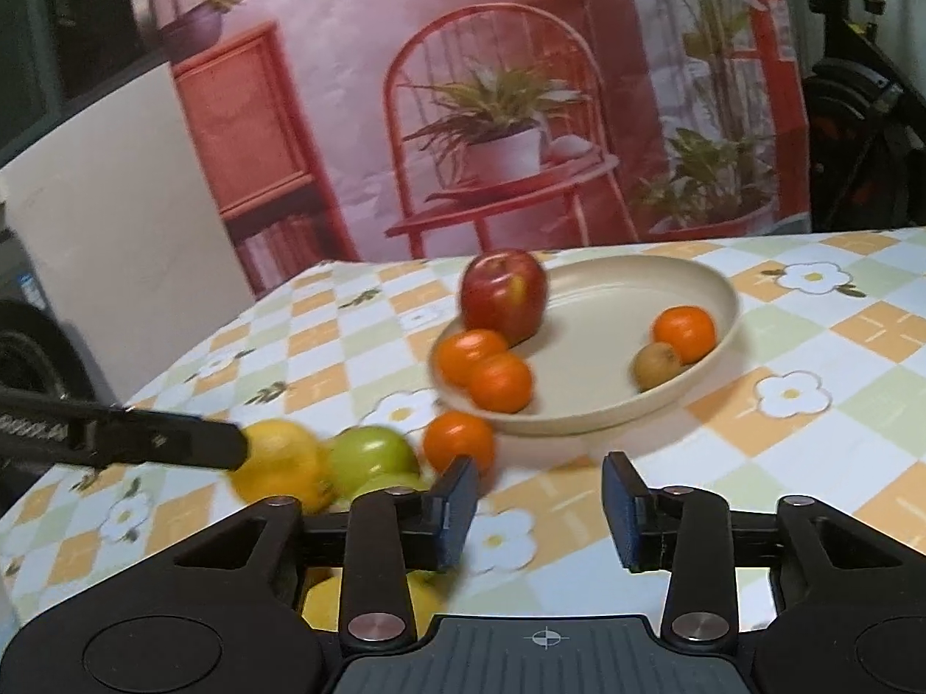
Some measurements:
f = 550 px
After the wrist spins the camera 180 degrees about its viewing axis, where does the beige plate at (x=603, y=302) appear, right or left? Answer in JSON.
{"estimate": "left"}
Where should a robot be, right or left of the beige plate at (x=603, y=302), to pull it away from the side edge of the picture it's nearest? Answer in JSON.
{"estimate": "left"}
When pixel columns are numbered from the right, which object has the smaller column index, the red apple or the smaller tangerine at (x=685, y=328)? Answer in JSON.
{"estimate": "the smaller tangerine"}
